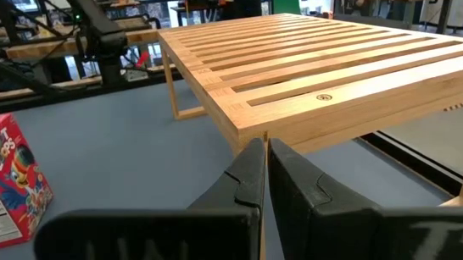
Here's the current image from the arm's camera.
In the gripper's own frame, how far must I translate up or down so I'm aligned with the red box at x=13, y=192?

Down by 0.128 m

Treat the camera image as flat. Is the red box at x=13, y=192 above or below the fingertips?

Below

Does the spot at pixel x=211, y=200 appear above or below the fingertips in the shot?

Below

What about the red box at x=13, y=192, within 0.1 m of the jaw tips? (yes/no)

No

